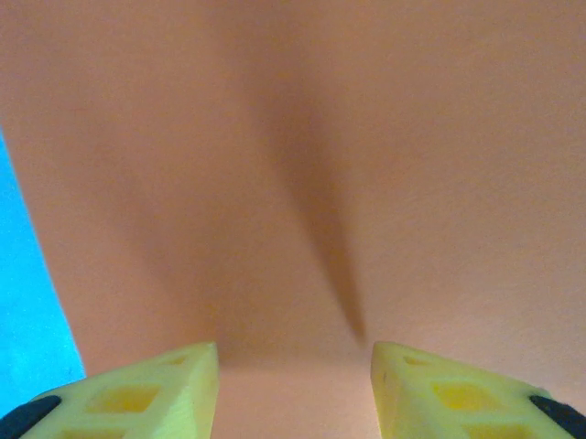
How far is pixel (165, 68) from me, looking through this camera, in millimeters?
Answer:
83
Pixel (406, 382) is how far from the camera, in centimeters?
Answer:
6.9
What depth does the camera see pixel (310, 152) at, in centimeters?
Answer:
8.6
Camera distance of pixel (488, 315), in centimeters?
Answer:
9.2
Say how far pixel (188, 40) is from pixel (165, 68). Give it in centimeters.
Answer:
0.8
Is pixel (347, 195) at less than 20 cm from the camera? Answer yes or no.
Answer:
Yes
